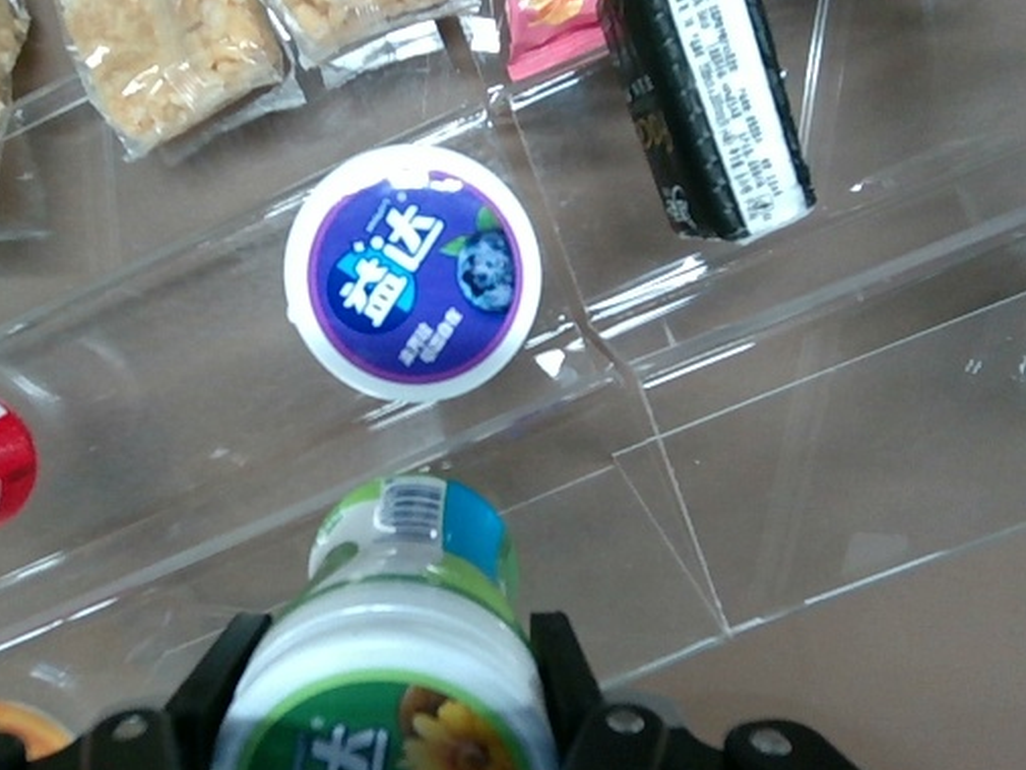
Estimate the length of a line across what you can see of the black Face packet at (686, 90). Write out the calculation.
Actual size ≈ 4.0 cm
Edge pixels: (631, 109), (775, 61)
Size in pixels = √((775 - 631)² + (109 - 61)²) = 152 px
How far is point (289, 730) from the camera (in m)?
0.12
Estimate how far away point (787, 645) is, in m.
0.36
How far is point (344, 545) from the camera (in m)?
0.16
